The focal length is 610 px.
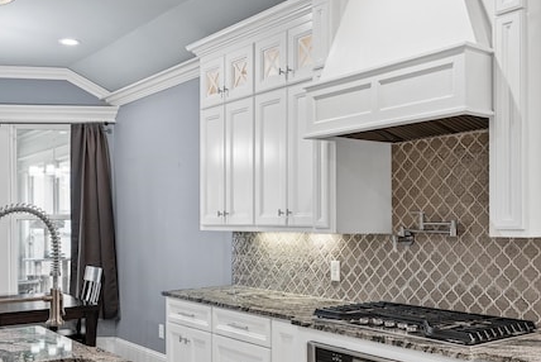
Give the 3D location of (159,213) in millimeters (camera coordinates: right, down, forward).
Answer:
(-1010, 294, 5502)

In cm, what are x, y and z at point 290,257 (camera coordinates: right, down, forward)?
(13, 50, 399)

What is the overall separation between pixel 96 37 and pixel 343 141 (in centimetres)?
280

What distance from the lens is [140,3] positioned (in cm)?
435

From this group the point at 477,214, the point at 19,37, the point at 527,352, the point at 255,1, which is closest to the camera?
the point at 527,352

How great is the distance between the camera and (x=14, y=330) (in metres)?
2.60

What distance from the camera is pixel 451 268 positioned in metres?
3.07

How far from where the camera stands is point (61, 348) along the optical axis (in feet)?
7.32

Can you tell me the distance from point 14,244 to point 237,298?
3435 millimetres

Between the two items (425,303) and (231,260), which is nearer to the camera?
(425,303)

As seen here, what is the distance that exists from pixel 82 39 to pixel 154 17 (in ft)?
3.03

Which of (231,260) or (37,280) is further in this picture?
(37,280)

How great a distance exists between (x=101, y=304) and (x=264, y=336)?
3.24 m

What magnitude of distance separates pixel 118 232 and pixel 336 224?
3564 mm

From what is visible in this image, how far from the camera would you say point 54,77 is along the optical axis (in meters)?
6.21

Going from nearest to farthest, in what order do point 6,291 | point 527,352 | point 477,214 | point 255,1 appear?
point 527,352
point 477,214
point 255,1
point 6,291

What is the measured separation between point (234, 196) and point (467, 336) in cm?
194

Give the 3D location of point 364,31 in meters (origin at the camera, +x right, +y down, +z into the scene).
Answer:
(0.46, -0.73, 3.04)

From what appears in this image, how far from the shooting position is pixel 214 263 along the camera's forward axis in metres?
4.74

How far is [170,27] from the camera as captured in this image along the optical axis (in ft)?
15.3

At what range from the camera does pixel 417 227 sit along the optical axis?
10.6 ft

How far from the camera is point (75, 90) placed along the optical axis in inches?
247

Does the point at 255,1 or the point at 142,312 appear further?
the point at 142,312
